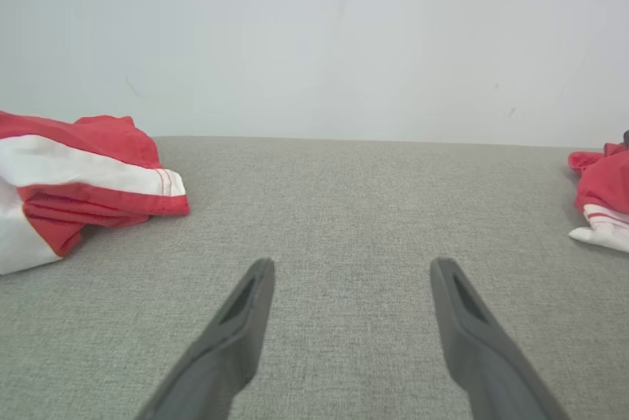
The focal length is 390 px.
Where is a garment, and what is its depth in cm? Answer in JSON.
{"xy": [39, 177], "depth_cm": 22.8}
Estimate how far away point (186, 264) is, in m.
0.254
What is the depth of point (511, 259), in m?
0.256
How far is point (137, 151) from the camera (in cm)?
30.7
